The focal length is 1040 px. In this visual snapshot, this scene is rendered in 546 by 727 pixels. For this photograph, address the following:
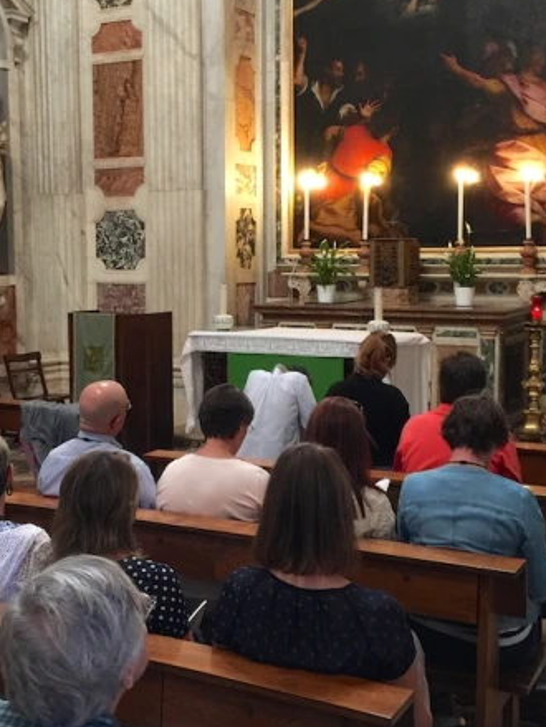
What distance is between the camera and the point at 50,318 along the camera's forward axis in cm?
1142

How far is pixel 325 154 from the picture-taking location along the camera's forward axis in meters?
10.8

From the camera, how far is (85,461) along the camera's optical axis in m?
2.84

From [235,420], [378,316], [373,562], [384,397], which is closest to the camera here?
[373,562]

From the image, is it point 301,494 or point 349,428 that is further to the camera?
point 349,428

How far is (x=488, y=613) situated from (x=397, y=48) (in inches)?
314

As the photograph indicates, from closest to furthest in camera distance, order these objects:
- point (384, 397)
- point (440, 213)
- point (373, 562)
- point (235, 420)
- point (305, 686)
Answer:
point (305, 686) → point (373, 562) → point (235, 420) → point (384, 397) → point (440, 213)

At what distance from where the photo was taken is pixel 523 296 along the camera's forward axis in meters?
9.58

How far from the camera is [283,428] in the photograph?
5972 millimetres

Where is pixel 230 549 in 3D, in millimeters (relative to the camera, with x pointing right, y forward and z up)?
(-152, 3731, -668)

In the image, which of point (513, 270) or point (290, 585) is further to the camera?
point (513, 270)

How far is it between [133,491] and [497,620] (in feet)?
4.59

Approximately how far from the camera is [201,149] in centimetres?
1061

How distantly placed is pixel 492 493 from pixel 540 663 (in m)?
0.70

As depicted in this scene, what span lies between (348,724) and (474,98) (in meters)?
8.54

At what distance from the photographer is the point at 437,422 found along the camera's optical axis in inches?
181

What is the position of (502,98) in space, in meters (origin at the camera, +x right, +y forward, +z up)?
(2.16, 9.87, 2.50)

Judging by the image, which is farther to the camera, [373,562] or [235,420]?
[235,420]

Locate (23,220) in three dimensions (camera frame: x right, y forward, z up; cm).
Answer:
(-272, 1129, 156)

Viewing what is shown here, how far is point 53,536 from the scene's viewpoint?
288 centimetres

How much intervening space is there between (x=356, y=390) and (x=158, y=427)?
405cm

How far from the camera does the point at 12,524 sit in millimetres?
3077

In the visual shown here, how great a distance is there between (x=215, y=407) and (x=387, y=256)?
6.03 meters
